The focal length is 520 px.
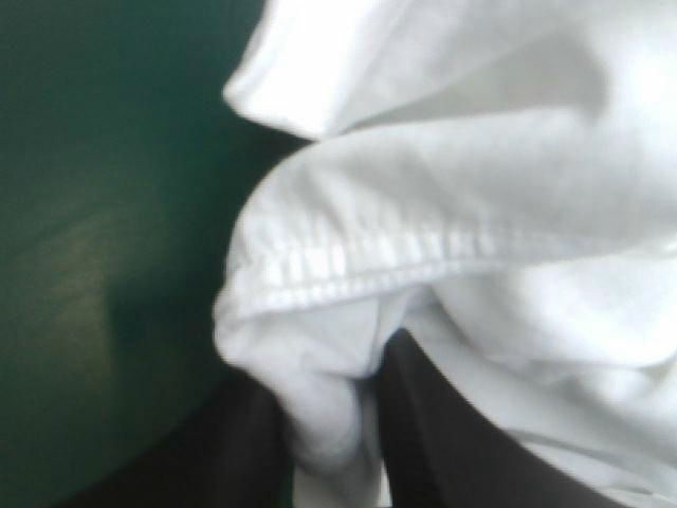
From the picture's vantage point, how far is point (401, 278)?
0.105m

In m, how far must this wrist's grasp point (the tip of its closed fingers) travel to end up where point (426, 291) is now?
0.026

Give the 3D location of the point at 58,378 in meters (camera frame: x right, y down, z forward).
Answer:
(-0.062, 0.034, 0.118)

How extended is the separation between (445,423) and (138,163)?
0.078m

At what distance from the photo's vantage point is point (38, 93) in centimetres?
10.5

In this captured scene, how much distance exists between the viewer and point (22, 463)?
12.2 cm

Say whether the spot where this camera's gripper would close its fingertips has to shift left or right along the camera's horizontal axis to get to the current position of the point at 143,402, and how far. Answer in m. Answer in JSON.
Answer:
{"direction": "left", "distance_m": 0.045}

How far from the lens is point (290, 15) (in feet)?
0.342

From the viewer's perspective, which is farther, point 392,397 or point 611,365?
point 611,365

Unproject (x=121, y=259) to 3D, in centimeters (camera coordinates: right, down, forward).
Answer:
(-4.6, 0.7, 11.3)

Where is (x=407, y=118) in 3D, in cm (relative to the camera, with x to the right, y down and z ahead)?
(1.6, -2.4, 11.6)

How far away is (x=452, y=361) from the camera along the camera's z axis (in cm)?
12.8

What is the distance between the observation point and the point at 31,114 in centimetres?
10.6

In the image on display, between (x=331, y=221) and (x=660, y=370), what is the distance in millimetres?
88

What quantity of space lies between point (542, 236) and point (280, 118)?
0.060m

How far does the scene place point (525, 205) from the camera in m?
0.105

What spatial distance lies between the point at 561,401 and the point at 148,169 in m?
0.112

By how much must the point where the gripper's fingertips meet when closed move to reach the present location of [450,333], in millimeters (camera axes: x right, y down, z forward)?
(26, -6, 7)

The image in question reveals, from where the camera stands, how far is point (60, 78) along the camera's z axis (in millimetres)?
105

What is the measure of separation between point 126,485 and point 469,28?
105 mm

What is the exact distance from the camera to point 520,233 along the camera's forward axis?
10.7 centimetres
